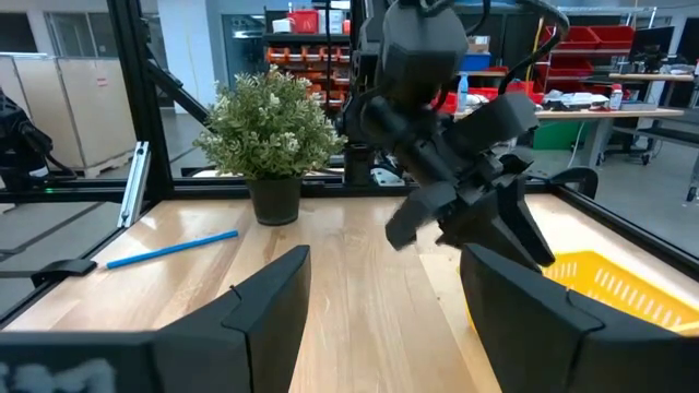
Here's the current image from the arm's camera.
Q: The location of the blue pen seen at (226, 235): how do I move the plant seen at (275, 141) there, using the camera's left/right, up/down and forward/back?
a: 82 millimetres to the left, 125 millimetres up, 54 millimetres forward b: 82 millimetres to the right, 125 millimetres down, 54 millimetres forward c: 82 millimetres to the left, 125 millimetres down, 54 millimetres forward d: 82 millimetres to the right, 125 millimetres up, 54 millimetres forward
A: c
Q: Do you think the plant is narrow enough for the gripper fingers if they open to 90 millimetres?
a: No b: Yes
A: a
